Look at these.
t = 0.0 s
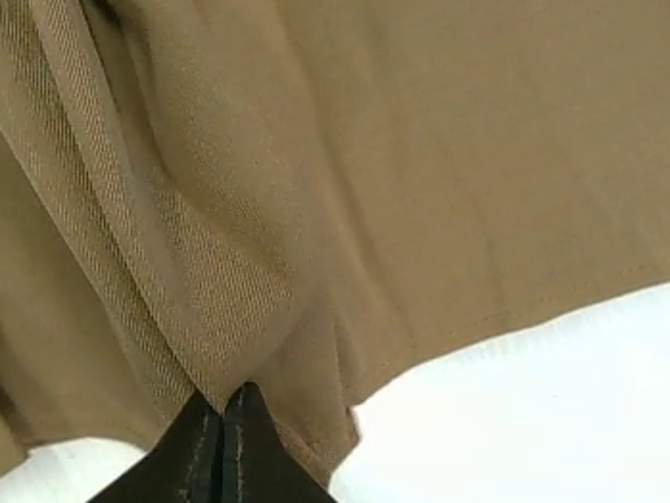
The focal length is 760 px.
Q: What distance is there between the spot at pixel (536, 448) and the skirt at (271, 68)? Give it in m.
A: around 0.133 metres
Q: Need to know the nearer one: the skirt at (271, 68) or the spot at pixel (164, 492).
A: the spot at pixel (164, 492)
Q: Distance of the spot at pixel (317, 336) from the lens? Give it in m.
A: around 0.174 metres
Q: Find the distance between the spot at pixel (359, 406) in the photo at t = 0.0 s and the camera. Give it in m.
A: around 0.211 metres
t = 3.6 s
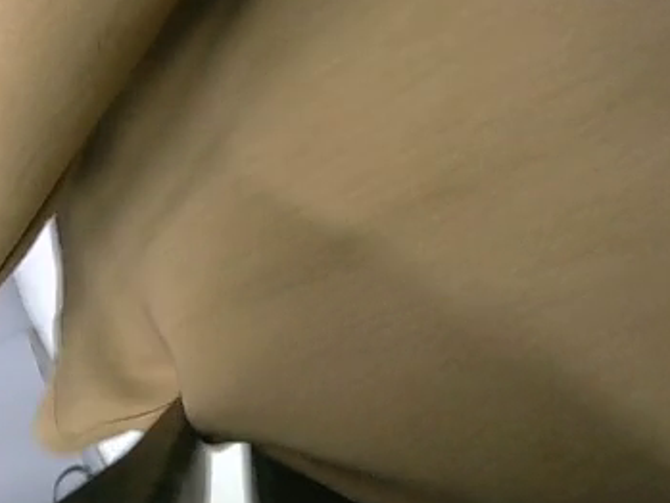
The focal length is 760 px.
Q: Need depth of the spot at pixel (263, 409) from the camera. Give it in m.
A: around 0.108 metres
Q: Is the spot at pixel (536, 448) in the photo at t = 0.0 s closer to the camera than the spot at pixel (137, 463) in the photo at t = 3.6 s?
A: nope
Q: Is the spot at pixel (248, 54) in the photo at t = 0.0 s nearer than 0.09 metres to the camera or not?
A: nope
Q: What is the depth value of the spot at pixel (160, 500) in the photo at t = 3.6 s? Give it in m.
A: around 0.086 metres
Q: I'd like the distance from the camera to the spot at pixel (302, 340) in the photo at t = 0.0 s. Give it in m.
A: around 0.171 metres
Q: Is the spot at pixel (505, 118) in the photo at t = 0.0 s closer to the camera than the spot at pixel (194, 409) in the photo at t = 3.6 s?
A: nope
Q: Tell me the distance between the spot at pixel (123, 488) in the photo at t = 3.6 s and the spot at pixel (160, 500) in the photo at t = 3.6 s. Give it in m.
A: around 0.006 metres
